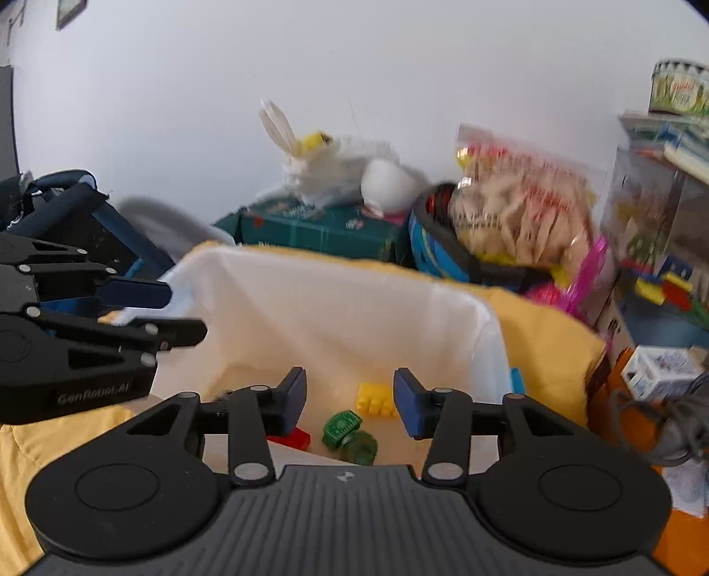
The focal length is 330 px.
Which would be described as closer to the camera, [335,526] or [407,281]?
[335,526]

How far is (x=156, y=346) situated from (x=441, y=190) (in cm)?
45.5

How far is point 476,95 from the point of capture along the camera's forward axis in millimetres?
438

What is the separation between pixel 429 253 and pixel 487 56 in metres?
0.35

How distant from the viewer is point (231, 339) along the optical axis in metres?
0.33

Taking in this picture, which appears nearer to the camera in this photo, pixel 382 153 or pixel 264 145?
pixel 382 153

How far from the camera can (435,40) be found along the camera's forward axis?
407 mm

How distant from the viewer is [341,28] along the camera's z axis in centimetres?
44.2

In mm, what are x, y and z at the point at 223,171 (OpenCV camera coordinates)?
(-300, -298, 696)

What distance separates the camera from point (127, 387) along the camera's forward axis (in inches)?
4.09

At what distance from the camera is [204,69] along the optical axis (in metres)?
0.55

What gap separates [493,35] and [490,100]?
0.395 ft

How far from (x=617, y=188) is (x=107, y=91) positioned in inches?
50.32

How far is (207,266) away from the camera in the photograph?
0.922ft

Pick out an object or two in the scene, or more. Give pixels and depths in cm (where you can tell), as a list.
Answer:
- yellow brick [375,399]: 30.5 cm
- green car [361,448]
- green brick [340,428]: 26.1 cm

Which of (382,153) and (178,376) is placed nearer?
(178,376)

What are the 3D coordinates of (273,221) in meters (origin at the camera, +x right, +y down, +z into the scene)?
(-0.119, -0.117, 0.486)

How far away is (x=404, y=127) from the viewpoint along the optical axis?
1.690 ft
